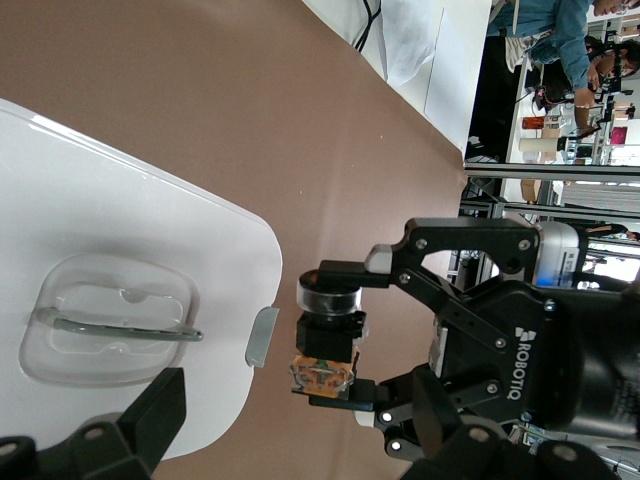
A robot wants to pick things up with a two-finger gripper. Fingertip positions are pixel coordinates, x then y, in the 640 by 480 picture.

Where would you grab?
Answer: [[119, 348], [132, 310]]

